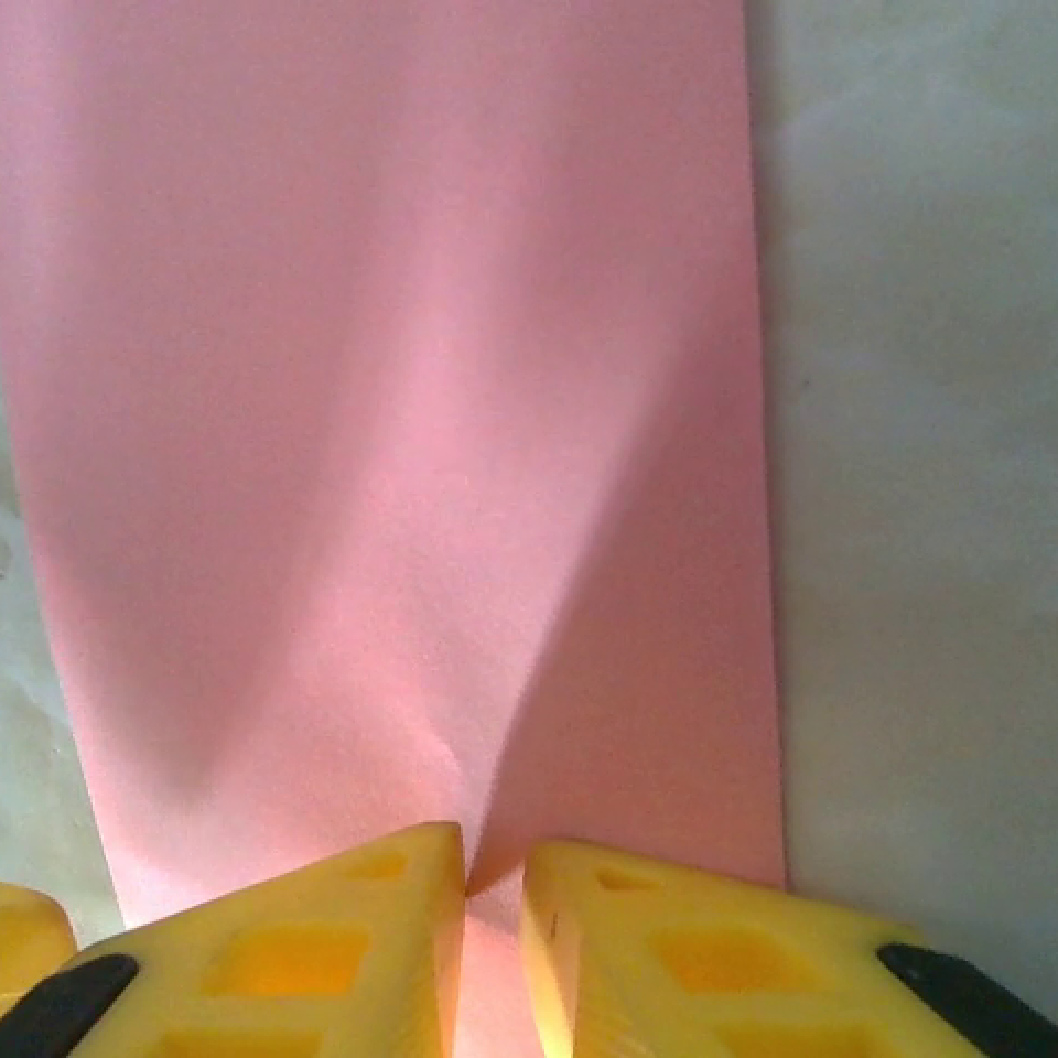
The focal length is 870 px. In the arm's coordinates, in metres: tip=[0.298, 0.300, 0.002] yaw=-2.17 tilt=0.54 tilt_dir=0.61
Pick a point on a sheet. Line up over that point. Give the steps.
Sheet: pixel (384, 441)
Spot straight below the gripper: (541, 866)
Error right in the image ≈ -0.016 m
Error up in the image ≈ 0.045 m
Image right, in the arm's axes = (cos(yaw), sin(yaw)) = (cos(-2.17), sin(-2.17)) = (-0.564, -0.826)
Image up, in the arm's axes = (-sin(yaw), cos(yaw)) = (0.826, -0.564)
Move = error right × image right + error up × image up = -0.016 × (-0.564, -0.826) + 0.045 × (0.826, -0.564) = (0.046, -0.012) m
Goal = tip + move = (0.298, 0.300) + (0.046, -0.012) = (0.344, 0.288) m
Length of the move = √(0.046² + (-0.012)²) = 0.048 m
Lined up to begin with (within 0.02 m)? 0.048 ≥ 0.02, so no
